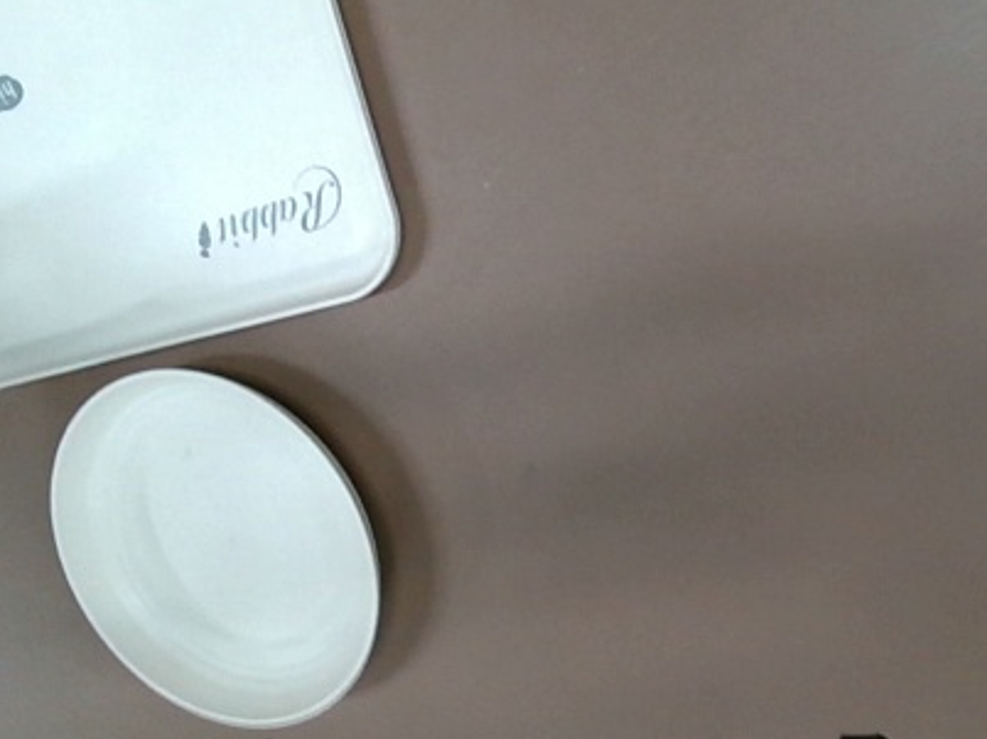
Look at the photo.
Q: I'm curious how wide the plate at x=214, y=546 is. A rough figure will do.
A: 20 centimeters
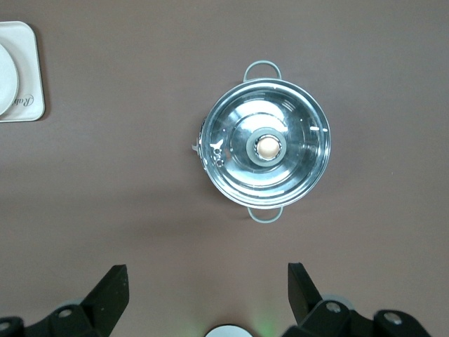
Q: I'm curious how wide the pot is. A rough figure will do.
A: 24 centimeters
